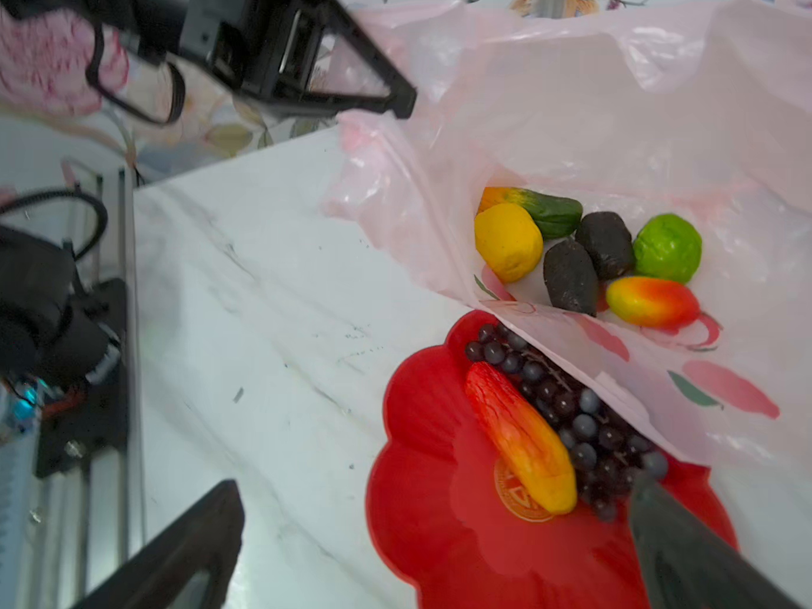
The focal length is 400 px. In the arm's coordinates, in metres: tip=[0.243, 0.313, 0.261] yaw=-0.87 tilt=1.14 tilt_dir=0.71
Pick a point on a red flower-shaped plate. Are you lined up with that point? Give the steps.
Red flower-shaped plate: at (524, 578)
Going straight down, the gripper lands at: (441, 581)
Gap right in the image ~ 0.061 m
Gap up in the image ~ 0.004 m
Image right, in the arm's axes = (cos(yaw), sin(yaw)) = (cos(-0.87), sin(-0.87)) = (0.645, -0.764)
Image up, in the arm's axes = (-sin(yaw), cos(yaw)) = (0.764, 0.645)
Move = gap right * image right + gap up * image up = 0.061 * (0.645, -0.764) + 0.004 * (0.764, 0.645) = (0.042, -0.044) m
Target = tip + move = (0.243, 0.313) + (0.042, -0.044) = (0.285, 0.269) m
Distance to move = sqrt(0.042**2 + (-0.044)**2) = 0.061 m
Lined up (within 0.02 m)? 0.061 >= 0.02, so no
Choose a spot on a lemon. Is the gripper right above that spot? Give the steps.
Lemon: at (508, 238)
Going straight down, the gripper lands at: (441, 581)
Gap right in the image ~ 0.069 m
Gap up in the image ~ 0.262 m
Image right, in the arm's axes = (cos(yaw), sin(yaw)) = (cos(-0.87), sin(-0.87)) = (0.645, -0.764)
Image up, in the arm's axes = (-sin(yaw), cos(yaw)) = (0.764, 0.645)
Move = gap right * image right + gap up * image up = 0.069 * (0.645, -0.764) + 0.262 * (0.764, 0.645) = (0.245, 0.116) m
Target = tip + move = (0.243, 0.313) + (0.245, 0.116) = (0.488, 0.429) m
Distance to move = sqrt(0.245**2 + 0.116**2) = 0.271 m
Lined up (within 0.02 m)? 0.271 >= 0.02, so no
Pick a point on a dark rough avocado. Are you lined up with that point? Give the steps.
Dark rough avocado: at (567, 264)
Going straight down, the gripper lands at: (441, 581)
Gap right in the image ~ 0.127 m
Gap up in the image ~ 0.239 m
Image right, in the arm's axes = (cos(yaw), sin(yaw)) = (cos(-0.87), sin(-0.87)) = (0.645, -0.764)
Image up, in the arm's axes = (-sin(yaw), cos(yaw)) = (0.764, 0.645)
Move = gap right * image right + gap up * image up = 0.127 * (0.645, -0.764) + 0.239 * (0.764, 0.645) = (0.265, 0.057) m
Target = tip + move = (0.243, 0.313) + (0.265, 0.057) = (0.508, 0.370) m
Distance to move = sqrt(0.265**2 + 0.057**2) = 0.271 m
Lined up (within 0.02 m)? 0.271 >= 0.02, so no
